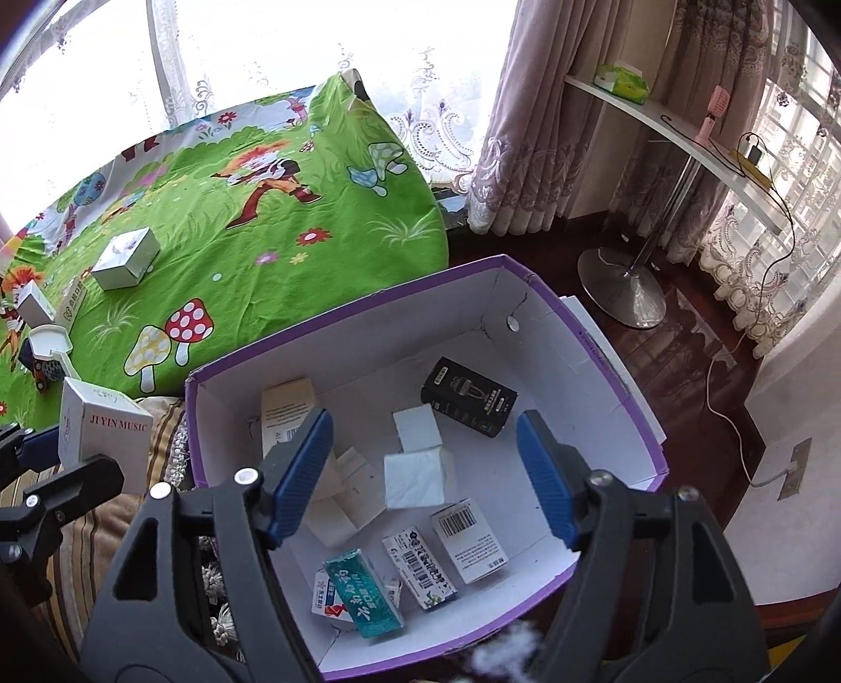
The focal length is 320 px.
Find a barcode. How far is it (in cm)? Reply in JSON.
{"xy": [462, 518], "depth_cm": 22.4}
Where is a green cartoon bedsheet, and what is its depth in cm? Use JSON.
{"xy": [284, 207], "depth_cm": 33.8}
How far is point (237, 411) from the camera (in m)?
0.26
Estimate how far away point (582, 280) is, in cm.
112.9
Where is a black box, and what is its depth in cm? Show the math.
Position in the image: (453, 390)
Edges: (427, 377), (507, 416)
Span in the image = √((507 − 427)² + (416 − 377)²) = 89 px
Actual span ≈ 8.2 cm
Depth = focal length × actual span ÷ span in the image = 320 × 8.2 ÷ 89 = 29.5 cm
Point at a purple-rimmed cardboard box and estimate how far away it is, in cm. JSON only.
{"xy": [366, 354], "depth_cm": 30.5}
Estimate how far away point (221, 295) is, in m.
0.26
